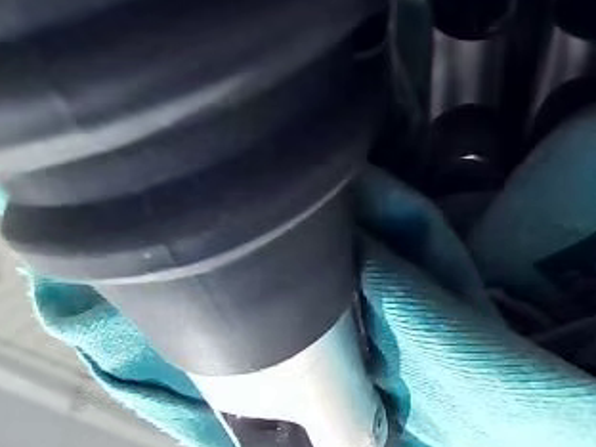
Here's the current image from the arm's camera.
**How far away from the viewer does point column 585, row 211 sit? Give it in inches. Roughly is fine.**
Point column 585, row 211 sits about 3 in away.

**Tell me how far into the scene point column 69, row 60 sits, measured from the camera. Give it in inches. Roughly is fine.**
That's 2 in.

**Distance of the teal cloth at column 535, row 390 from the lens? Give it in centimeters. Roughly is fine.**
I'd say 7 cm.

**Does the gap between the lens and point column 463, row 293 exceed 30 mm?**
Yes.

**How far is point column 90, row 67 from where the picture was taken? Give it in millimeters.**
Close to 51 mm.

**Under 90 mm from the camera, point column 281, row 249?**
Yes.

